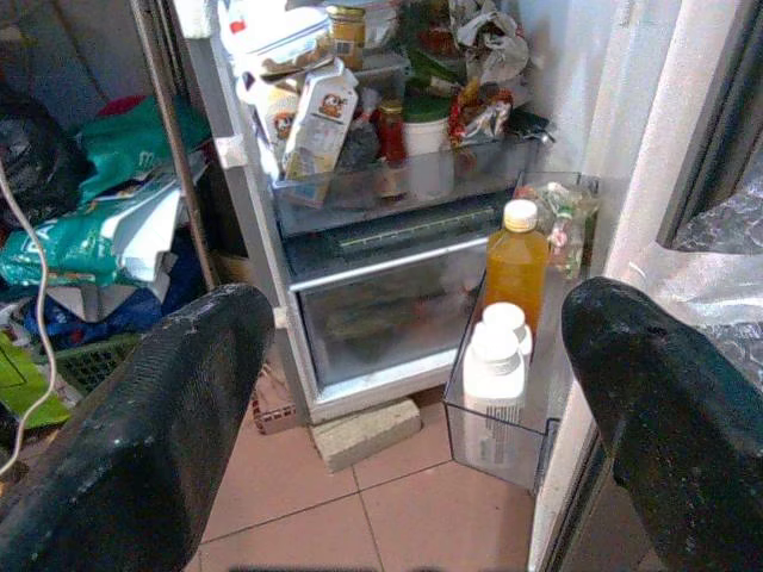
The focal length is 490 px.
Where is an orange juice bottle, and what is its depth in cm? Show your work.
Pixel: (518, 249)
Edge pixels: (488, 262), (545, 269)
Span in the image = sqrt((545 - 488)^2 + (269 - 262)^2) = 57 px
Physical span: about 5.5 cm
Depth = focal length * physical span / span in the image = 490 * 5.5 / 57 = 47.3 cm
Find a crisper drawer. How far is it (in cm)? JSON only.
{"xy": [385, 327], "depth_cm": 83.8}
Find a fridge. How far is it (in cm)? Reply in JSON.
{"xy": [628, 76], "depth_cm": 59.4}
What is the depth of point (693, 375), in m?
0.066
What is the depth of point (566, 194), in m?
0.653
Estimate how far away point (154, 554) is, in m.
0.062
